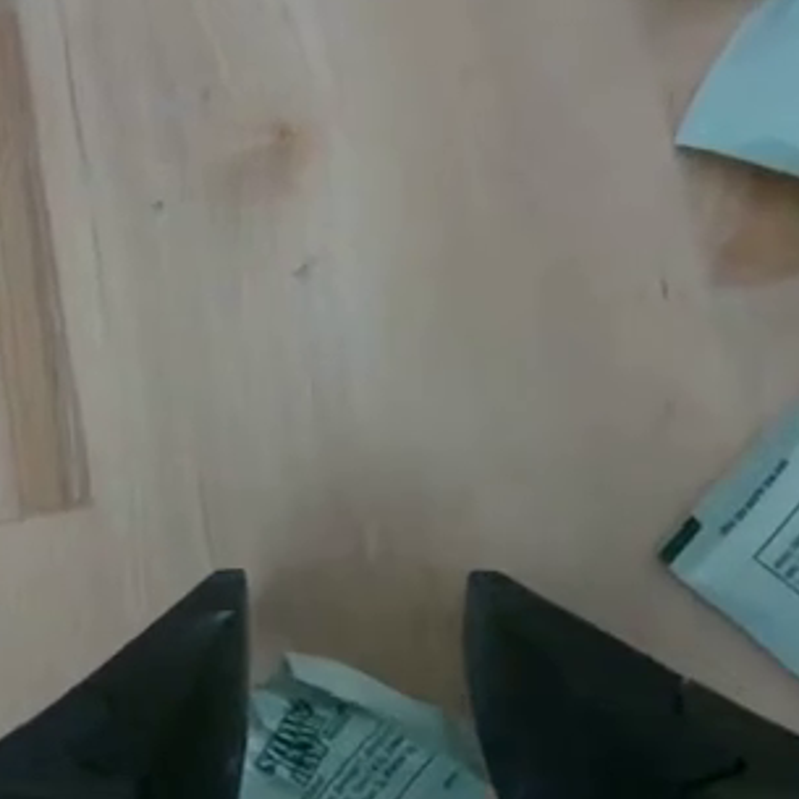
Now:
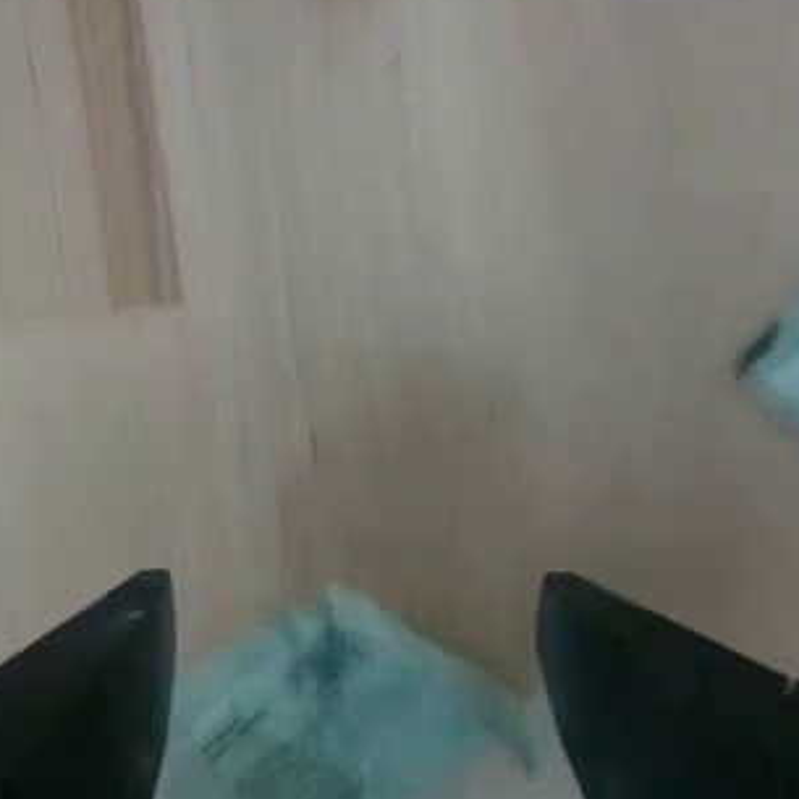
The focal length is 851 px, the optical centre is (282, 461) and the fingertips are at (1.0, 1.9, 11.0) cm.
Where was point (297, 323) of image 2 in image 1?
[208, 521]
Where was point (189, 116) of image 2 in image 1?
[98, 319]
